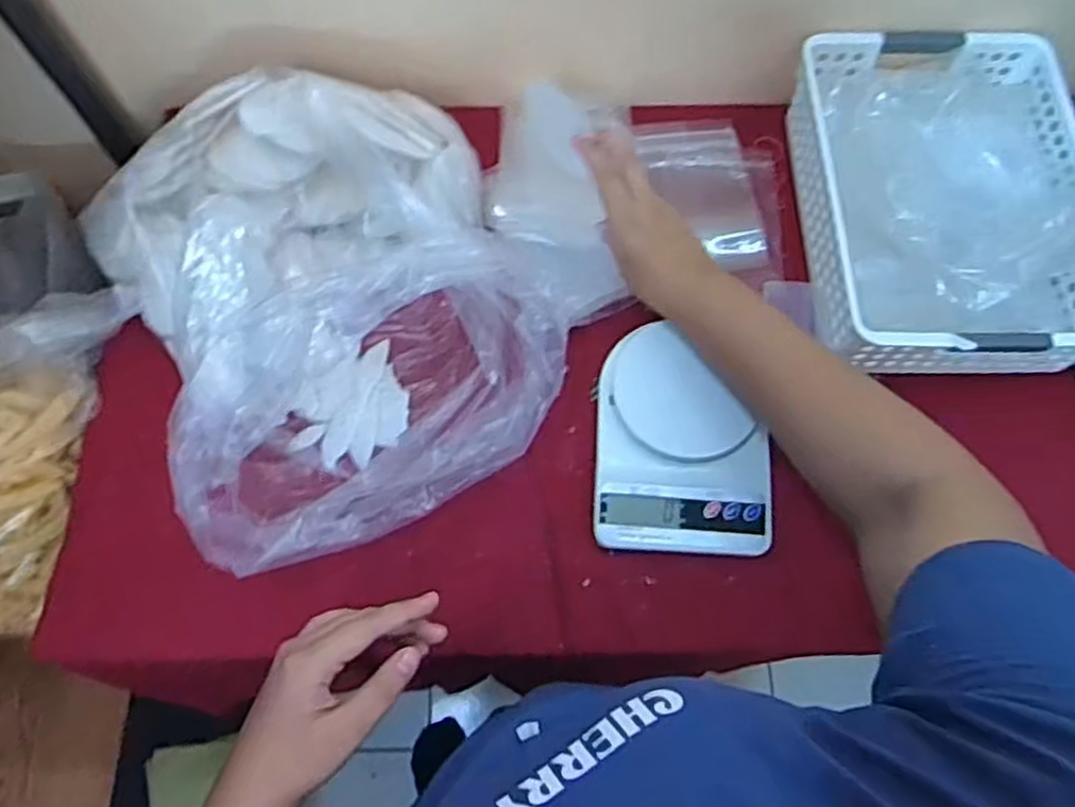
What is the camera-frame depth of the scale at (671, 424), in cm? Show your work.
Opposite edges: (661, 320), (661, 552)
Actual size across the view ≈ 17.7 cm
Size in the image = 552 − 320 = 232 px
Focal length ≈ 760 px
Distance from the camera = focal length × actual size ÷ size in the image = 760 × 17.7 ÷ 232 = 58.0 cm
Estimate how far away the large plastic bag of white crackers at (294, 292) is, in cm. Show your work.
Opposite edges: (203, 93), (426, 515)
Actual size across the view ≈ 35.3 cm
Size in the image = √((426 − 203)² + (515 − 93)²) = 477 px
Distance from the camera = focal length × actual size ÷ size in the image = 760 × 35.3 ÷ 477 = 56.2 cm
